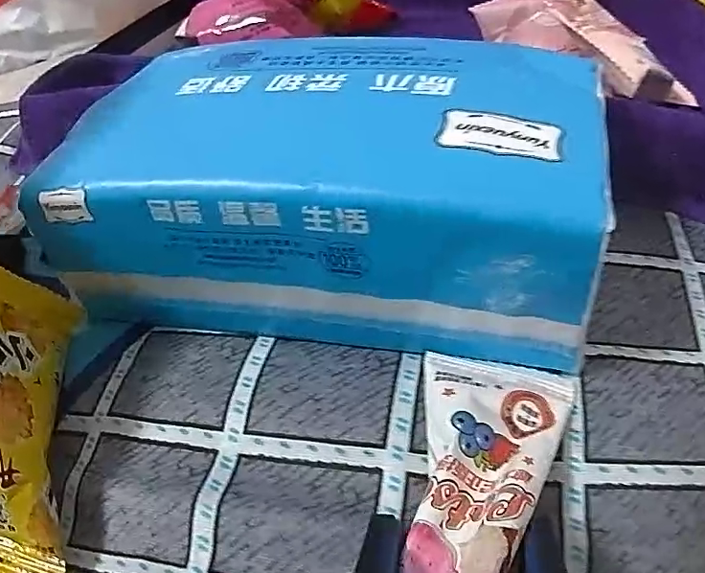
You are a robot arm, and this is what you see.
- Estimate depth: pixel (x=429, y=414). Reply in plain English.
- As far as I can tell, pixel (x=429, y=414) is 13.0 cm from the camera.
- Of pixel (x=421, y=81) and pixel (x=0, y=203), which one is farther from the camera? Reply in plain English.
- Between pixel (x=0, y=203) and pixel (x=421, y=81), the one lying at greater depth is pixel (x=0, y=203).
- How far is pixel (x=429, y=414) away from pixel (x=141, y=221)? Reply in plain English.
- Going straight from pixel (x=429, y=414) to pixel (x=141, y=221) covers 8.6 cm.
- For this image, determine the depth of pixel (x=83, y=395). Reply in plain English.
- From where the picture was taken, pixel (x=83, y=395) is about 16.2 cm away.
